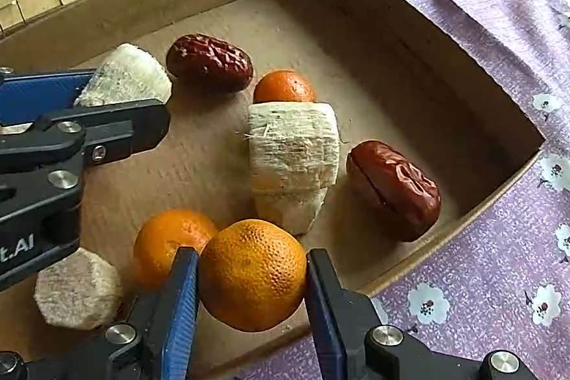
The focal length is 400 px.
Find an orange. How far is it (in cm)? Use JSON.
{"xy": [252, 273], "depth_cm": 10.3}
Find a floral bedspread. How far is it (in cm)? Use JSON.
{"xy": [543, 264], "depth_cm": 15.3}
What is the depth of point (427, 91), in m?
0.198
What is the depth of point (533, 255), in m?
0.156
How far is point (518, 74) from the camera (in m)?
0.216
